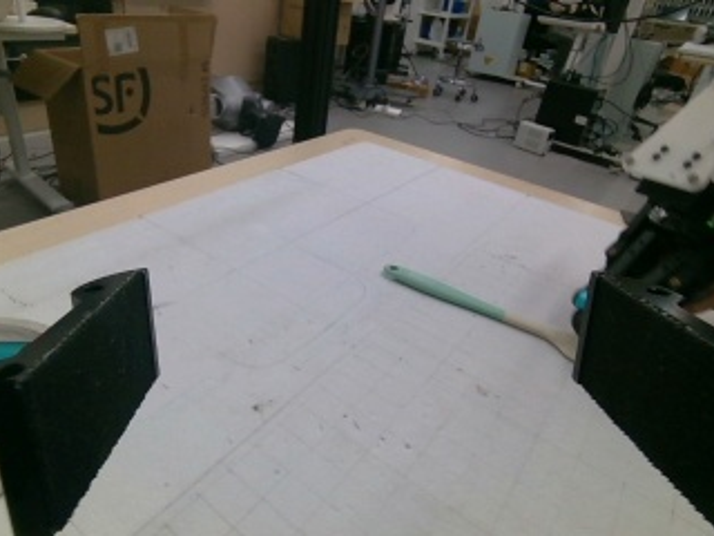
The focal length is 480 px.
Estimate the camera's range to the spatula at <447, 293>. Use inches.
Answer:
about 16.1 inches
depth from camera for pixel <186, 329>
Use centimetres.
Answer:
about 32.7 centimetres
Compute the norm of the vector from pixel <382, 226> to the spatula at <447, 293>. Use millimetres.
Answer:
about 131 millimetres
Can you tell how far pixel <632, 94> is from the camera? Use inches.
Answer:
about 129.5 inches
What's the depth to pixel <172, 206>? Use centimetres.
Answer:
about 48.2 centimetres
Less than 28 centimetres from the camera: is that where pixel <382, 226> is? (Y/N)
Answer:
N
